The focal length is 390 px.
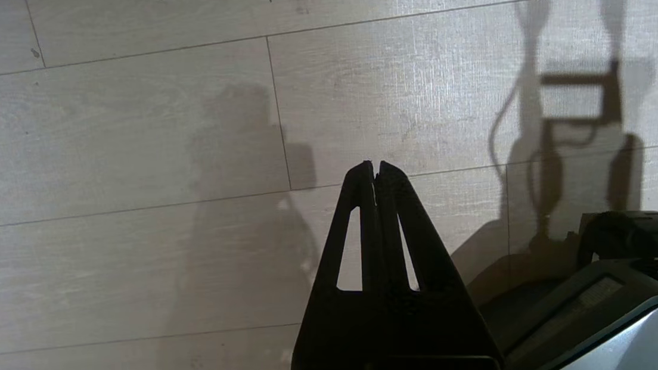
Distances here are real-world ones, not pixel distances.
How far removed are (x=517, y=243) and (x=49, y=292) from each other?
26.49 inches

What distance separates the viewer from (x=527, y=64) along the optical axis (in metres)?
0.468

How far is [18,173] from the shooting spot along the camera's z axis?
537mm

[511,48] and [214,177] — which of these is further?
[214,177]

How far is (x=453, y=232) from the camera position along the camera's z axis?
1.704 feet

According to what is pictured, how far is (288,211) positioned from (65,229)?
317mm

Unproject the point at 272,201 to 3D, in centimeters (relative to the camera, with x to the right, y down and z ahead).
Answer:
(-7.4, 2.2, 52.3)

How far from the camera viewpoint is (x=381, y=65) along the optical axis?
0.479 meters

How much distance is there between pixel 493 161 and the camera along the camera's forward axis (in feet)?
1.628

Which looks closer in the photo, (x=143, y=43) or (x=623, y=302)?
(x=623, y=302)

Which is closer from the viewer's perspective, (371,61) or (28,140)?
(371,61)

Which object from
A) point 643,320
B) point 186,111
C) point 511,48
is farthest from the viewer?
point 186,111

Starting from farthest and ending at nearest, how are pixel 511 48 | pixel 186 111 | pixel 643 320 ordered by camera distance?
1. pixel 186 111
2. pixel 511 48
3. pixel 643 320

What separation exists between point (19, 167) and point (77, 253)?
138 millimetres

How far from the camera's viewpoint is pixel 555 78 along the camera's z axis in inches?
18.49

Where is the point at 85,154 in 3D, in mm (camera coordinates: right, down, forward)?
(-324, -41, 526)

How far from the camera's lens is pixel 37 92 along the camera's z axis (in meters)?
0.512

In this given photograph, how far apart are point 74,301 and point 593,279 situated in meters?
0.659

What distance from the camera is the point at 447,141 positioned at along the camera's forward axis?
0.495 metres

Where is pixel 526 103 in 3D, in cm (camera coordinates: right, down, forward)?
(24.9, -10.2, 47.8)

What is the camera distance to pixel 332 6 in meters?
0.467

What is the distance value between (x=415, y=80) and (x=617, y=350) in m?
0.342

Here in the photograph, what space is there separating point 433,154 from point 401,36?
0.151 meters
